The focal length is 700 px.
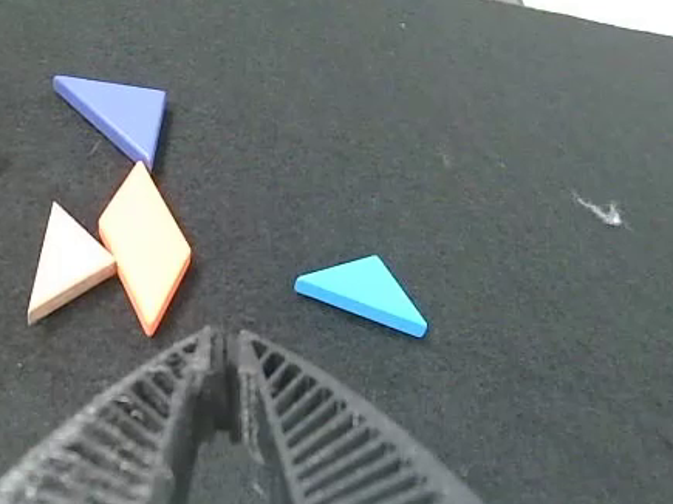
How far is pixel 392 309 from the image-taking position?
0.825 ft

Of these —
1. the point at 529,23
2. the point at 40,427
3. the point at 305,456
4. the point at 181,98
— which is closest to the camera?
the point at 305,456

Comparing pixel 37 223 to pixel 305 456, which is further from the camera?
pixel 37 223

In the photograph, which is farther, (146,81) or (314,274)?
(146,81)

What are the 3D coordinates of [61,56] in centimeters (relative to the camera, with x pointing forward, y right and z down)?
(31.2, -12.6, -9.0)

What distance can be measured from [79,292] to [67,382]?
33 mm

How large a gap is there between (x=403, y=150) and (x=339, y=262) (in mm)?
84

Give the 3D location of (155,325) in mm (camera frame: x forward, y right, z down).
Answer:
(227, -59, 24)

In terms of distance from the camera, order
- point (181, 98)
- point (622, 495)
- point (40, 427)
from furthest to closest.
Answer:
point (181, 98)
point (622, 495)
point (40, 427)

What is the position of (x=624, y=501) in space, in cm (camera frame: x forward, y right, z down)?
(23.8, 9.2, 8.0)

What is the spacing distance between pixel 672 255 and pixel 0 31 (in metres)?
0.32

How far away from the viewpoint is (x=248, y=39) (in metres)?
0.36

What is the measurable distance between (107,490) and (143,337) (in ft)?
0.45

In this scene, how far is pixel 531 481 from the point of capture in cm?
23.3

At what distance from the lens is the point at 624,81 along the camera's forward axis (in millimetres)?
426

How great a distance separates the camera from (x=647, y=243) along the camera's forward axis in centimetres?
33.3

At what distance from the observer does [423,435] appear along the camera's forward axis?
0.23 meters

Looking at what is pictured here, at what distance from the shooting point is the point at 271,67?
348 millimetres

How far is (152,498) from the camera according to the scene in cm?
9.2

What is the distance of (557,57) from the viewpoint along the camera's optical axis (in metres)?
0.42

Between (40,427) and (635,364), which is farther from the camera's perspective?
(635,364)

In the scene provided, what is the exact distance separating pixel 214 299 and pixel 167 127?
0.318 feet

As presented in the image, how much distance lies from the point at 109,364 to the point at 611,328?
19.3 cm
